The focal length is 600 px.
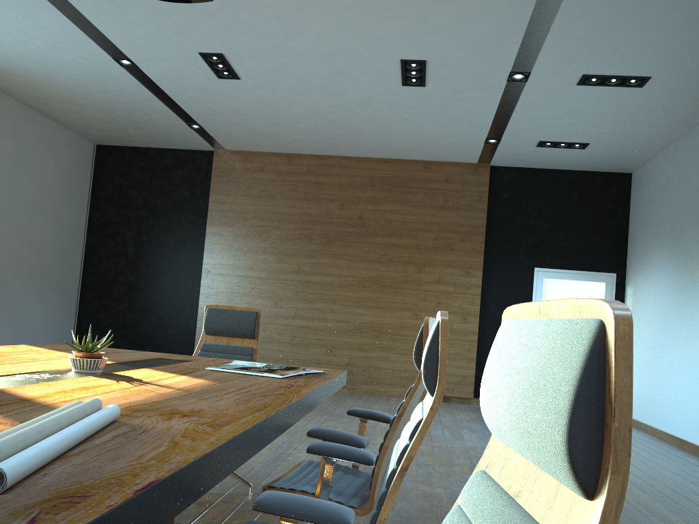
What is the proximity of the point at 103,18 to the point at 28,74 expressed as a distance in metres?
2.23

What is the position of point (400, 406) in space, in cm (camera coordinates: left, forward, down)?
(-19, 226, 44)

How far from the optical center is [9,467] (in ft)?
2.76

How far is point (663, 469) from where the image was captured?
5448 millimetres

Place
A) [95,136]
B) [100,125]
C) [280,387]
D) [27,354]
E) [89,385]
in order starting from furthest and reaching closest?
[95,136], [100,125], [27,354], [280,387], [89,385]

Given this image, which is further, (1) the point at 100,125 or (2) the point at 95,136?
(2) the point at 95,136

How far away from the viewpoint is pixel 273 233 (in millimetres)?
9654

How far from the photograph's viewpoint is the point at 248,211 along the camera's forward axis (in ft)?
31.9

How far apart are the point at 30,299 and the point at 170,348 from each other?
2177 millimetres

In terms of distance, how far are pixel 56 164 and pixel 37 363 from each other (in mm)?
7730

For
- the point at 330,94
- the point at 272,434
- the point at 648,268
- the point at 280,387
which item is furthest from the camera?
the point at 648,268

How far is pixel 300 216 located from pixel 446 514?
6700 millimetres

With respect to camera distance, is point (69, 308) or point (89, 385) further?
point (69, 308)

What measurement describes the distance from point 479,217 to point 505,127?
1.87 metres

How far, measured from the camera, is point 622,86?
20.1ft

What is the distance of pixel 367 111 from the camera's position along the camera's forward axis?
7520mm

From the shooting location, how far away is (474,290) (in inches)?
364

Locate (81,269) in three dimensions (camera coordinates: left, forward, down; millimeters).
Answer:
(4454, 10052, -334)

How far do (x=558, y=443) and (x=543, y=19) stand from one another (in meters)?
5.19

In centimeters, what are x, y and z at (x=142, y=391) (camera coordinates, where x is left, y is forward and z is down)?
(66, 193, 33)

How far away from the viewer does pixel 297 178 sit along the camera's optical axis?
31.7 ft

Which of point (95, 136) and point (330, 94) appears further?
point (95, 136)

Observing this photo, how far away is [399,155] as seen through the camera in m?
9.34
